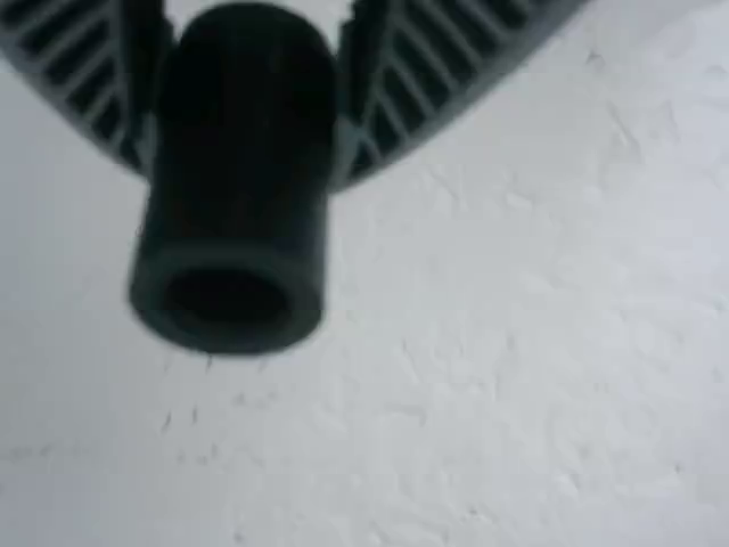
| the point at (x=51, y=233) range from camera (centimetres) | 25.7 |
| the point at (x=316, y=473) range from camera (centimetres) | 24.0 |
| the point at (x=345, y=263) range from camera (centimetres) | 25.4 |
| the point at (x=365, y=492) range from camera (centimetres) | 23.7 |
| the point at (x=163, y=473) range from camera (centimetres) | 24.4 |
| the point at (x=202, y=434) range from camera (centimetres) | 24.7 |
